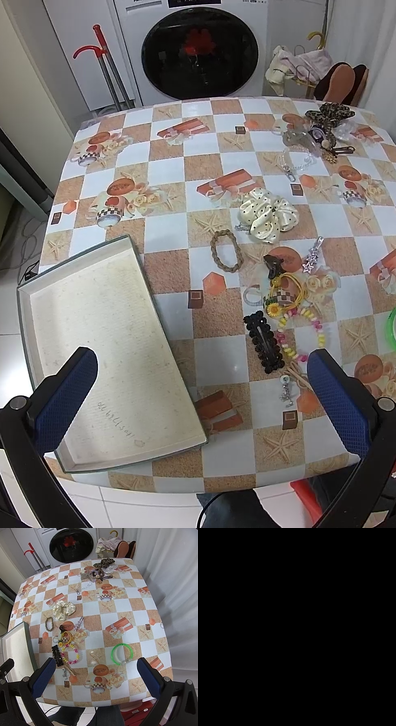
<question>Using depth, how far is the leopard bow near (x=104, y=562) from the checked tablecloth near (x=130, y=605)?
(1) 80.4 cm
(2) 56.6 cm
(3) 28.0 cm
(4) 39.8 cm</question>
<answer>(3)</answer>
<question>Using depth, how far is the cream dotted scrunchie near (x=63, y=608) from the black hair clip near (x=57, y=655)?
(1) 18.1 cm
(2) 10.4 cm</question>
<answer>(1)</answer>
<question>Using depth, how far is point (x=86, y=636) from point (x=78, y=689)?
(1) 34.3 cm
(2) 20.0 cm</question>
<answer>(2)</answer>
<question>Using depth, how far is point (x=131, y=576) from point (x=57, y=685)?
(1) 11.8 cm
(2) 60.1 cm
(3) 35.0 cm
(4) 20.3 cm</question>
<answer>(2)</answer>
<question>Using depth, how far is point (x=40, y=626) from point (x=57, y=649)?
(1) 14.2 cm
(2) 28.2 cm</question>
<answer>(1)</answer>
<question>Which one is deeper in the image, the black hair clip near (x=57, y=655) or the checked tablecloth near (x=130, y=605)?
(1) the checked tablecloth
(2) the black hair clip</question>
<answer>(1)</answer>
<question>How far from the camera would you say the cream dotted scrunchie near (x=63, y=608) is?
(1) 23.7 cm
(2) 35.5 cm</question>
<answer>(2)</answer>
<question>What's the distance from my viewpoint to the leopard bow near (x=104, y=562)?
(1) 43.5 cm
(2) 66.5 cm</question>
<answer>(1)</answer>
